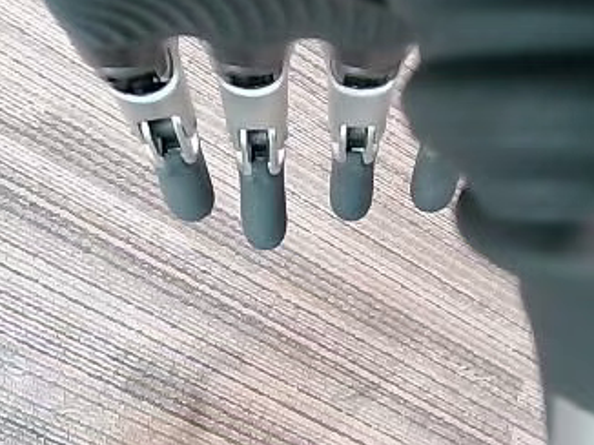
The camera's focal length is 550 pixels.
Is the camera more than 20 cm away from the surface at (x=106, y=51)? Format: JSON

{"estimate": false}

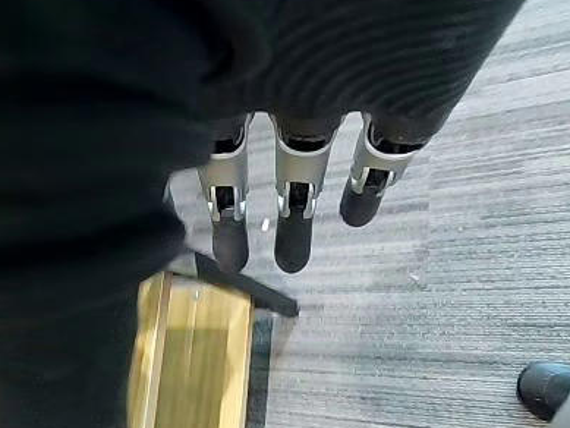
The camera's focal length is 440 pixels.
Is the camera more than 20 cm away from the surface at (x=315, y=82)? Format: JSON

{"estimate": false}

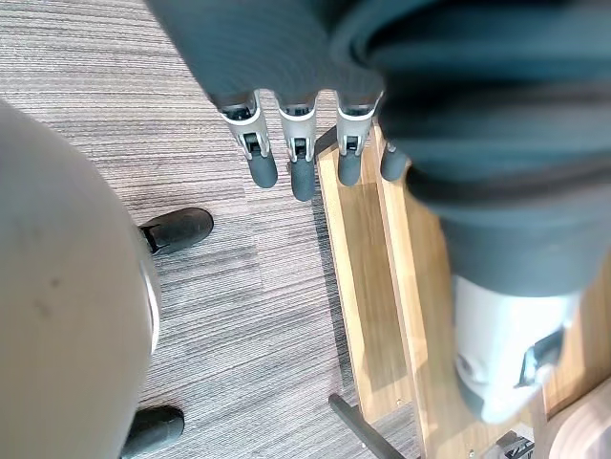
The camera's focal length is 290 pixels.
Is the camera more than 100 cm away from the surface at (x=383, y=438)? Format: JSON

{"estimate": false}

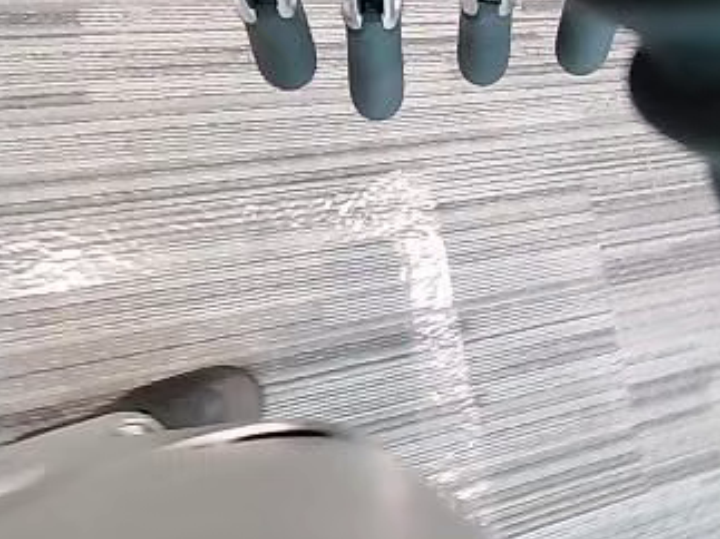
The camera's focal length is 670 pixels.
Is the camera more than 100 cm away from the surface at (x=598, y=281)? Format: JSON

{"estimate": false}

